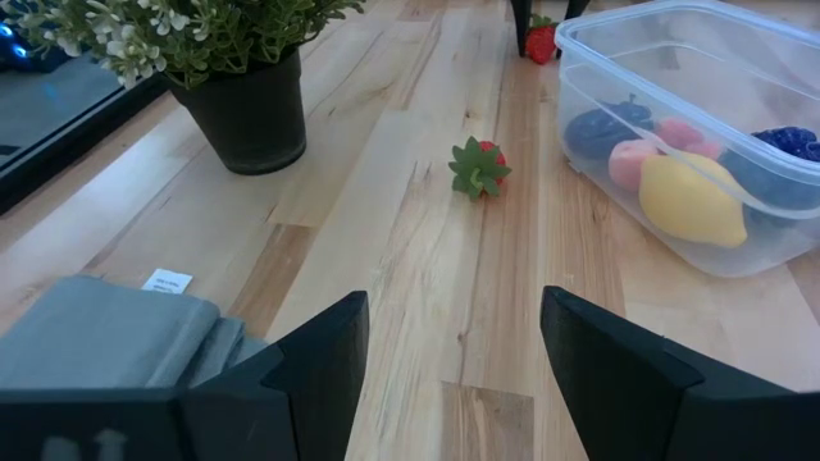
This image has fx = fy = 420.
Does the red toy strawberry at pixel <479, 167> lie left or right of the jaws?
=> right
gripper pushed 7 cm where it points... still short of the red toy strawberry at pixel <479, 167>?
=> yes
